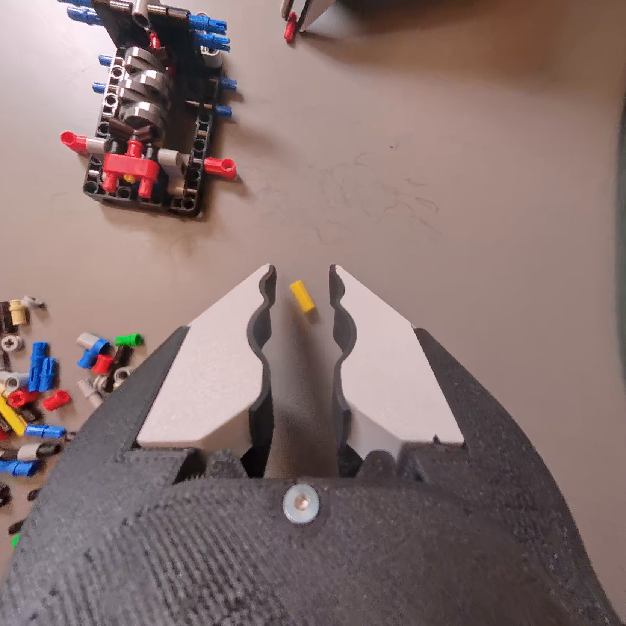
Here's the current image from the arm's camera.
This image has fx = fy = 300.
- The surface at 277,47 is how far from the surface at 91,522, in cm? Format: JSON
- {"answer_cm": 22.2}
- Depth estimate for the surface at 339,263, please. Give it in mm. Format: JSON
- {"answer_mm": 169}
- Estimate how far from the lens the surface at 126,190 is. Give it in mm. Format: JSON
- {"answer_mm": 148}
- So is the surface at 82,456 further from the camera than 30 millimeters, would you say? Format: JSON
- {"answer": true}
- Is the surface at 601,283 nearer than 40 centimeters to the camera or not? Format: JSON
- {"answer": true}
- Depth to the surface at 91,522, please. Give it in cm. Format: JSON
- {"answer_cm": 5.2}
